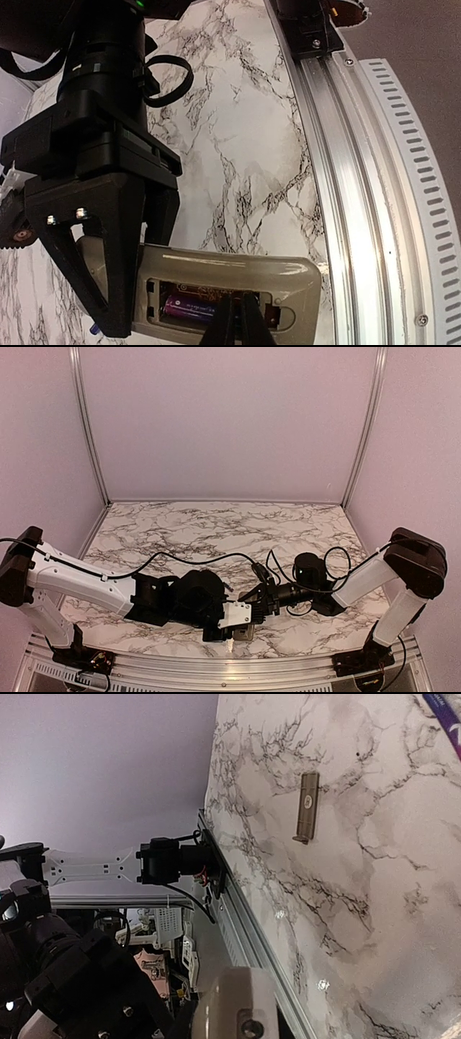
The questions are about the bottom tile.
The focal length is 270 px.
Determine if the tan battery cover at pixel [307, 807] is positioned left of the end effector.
no
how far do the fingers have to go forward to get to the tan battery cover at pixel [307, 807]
Looking down the gripper's axis, the fingertips are behind the tan battery cover at pixel [307, 807] by 151mm.
